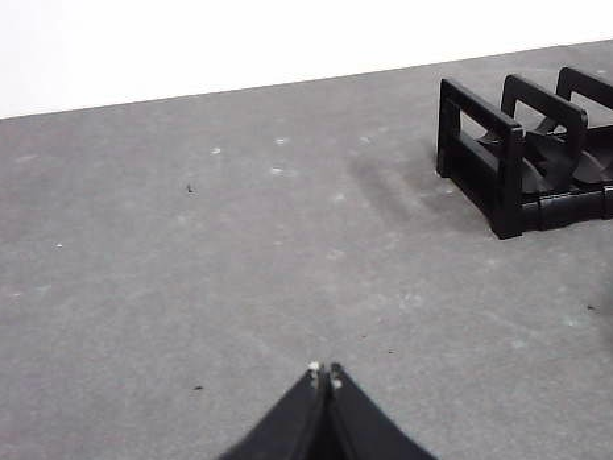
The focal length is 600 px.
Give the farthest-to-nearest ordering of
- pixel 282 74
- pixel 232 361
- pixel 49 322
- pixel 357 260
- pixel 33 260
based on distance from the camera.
1. pixel 282 74
2. pixel 33 260
3. pixel 357 260
4. pixel 49 322
5. pixel 232 361

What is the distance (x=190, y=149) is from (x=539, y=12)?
20.31 inches

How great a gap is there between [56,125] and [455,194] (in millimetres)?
450

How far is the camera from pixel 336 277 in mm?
376

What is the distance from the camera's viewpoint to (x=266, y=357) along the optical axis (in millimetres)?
316

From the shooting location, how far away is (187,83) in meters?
0.740

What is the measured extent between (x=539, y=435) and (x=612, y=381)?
0.177ft

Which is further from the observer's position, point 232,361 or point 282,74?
point 282,74

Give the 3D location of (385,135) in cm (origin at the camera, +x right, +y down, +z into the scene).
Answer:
(7.6, -9.1, 58.1)

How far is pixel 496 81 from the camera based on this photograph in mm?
704

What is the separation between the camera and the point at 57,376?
12.43 inches

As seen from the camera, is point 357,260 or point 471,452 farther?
point 357,260

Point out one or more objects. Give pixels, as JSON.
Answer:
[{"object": "rack", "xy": [553, 158]}]

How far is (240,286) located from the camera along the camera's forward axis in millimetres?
375

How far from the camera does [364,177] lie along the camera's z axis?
0.503m

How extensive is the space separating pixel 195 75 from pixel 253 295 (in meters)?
0.447

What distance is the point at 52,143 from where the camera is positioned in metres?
0.627

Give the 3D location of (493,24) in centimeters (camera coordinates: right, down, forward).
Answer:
(24.5, -26.8, 79.4)
